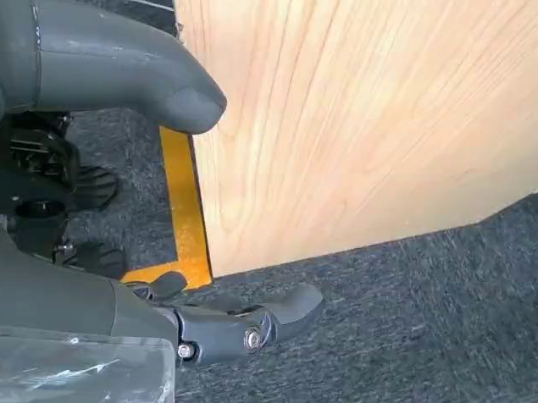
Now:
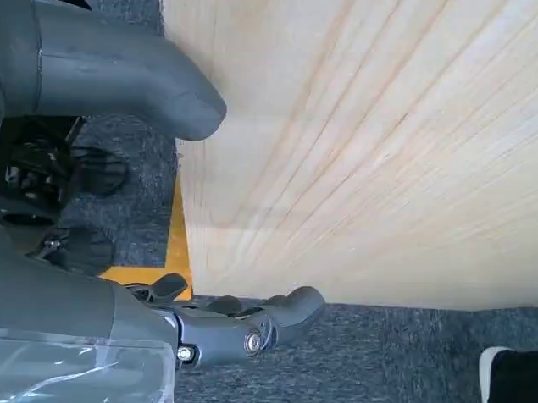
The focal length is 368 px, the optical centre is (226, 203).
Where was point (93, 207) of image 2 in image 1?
[93, 222]
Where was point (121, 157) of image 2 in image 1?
[108, 169]
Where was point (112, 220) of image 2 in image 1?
[115, 229]
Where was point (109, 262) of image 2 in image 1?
[123, 268]
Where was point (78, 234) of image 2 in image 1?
[85, 249]
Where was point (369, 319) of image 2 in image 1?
[387, 255]
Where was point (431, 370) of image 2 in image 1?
[459, 286]
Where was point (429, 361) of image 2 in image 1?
[455, 278]
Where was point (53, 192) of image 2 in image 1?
[56, 174]
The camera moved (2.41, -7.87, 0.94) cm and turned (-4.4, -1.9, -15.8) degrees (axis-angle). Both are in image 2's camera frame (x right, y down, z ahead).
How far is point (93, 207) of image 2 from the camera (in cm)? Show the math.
In image 1: (93, 222)
Lens distortion: small
Corrected for the turn = (93, 222) rotated by (4.4, 1.9, 15.8) degrees = (110, 159)
Shift in y = 159 − 207 = -48 px
Pixels from centre = 159 − 203 = -44 px
Depth = (focal length × move down − pixels from centre × move ahead) / shift = (368 × (-7.87) − (-44) × 0.94) / (-48) = (-2896.16 − (-41.36)) / (-48) = -2854.8 / (-48) = 59.5 cm
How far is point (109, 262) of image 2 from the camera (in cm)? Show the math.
In image 1: (123, 268)
Lens distortion: small
Corrected for the turn = (123, 268) rotated by (4.4, 1.9, 15.8) degrees = (127, 211)
Shift in y = 211 − 262 = -51 px
Pixels from centre = 211 − 203 = 8 px
Depth = (focal length × move down − pixels from centre × move ahead) / shift = (368 × (-7.87) − 8 × 0.94) / (-51) = (-2896.16 − 7.52) / (-51) = -2903.68 / (-51) = 56.9 cm
